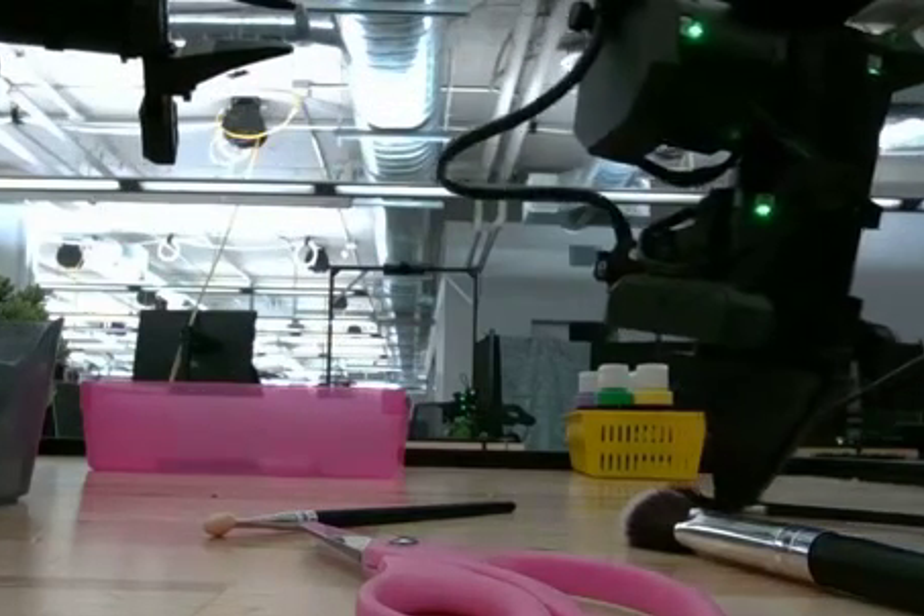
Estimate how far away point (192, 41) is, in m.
0.437
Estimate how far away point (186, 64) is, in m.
0.414
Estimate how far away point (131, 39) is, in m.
0.399
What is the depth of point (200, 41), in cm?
43.7
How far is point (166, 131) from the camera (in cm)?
43.4
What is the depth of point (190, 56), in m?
0.412
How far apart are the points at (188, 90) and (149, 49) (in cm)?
3.7
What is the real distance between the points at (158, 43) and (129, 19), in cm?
3.4
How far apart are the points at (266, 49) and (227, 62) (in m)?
0.027
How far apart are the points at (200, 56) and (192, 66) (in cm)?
0.8
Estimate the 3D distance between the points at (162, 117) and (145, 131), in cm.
1.5
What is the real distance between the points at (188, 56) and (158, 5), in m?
0.037
